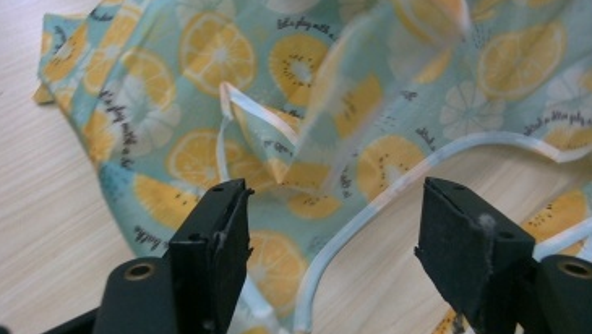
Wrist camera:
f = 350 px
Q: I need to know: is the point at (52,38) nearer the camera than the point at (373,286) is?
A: No
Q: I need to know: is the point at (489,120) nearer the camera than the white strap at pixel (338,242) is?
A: No
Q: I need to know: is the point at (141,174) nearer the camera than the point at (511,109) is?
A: Yes
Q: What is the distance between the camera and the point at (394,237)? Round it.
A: That's 8 inches.
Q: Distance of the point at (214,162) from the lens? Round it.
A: The camera is 8 inches from the point at (214,162).
